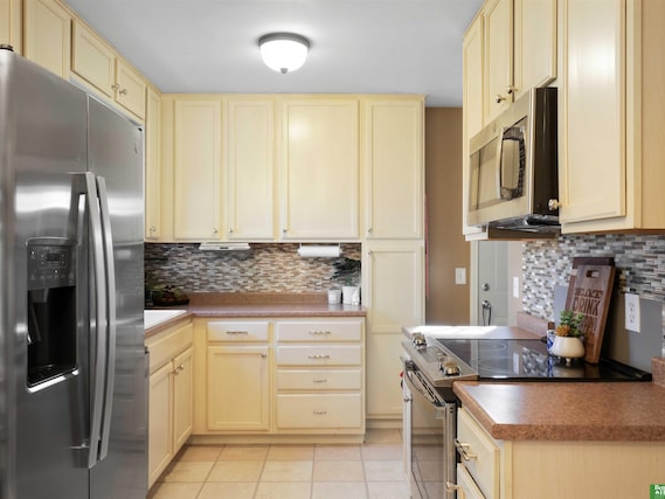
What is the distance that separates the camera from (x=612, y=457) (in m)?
1.20

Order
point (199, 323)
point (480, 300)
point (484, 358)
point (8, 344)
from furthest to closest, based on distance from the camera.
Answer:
point (480, 300), point (199, 323), point (484, 358), point (8, 344)

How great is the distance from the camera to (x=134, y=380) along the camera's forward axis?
5.71 ft

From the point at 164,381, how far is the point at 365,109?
2182 millimetres

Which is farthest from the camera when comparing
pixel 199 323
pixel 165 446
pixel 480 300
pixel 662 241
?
pixel 480 300

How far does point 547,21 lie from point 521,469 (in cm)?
132

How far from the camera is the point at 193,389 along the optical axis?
10.9 feet

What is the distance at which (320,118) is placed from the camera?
11.8 feet

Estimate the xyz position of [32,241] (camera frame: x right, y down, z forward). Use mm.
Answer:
(-687, -19, 1184)

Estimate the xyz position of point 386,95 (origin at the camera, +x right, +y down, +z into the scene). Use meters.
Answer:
(0.37, -1.07, 3.58)

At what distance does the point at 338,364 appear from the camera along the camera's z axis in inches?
133

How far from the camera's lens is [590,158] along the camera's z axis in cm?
134

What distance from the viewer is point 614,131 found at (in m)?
1.24

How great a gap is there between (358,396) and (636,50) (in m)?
2.66

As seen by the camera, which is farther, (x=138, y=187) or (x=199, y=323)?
(x=199, y=323)

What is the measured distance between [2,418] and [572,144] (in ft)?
5.13

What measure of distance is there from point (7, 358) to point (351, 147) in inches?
109

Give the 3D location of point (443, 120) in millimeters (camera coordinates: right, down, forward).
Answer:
(839, -972, 3913)

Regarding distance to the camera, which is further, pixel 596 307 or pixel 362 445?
pixel 362 445

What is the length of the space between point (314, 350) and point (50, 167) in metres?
2.34

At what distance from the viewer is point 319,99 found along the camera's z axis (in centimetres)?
358

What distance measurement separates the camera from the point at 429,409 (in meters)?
1.82

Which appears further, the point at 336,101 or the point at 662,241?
the point at 336,101
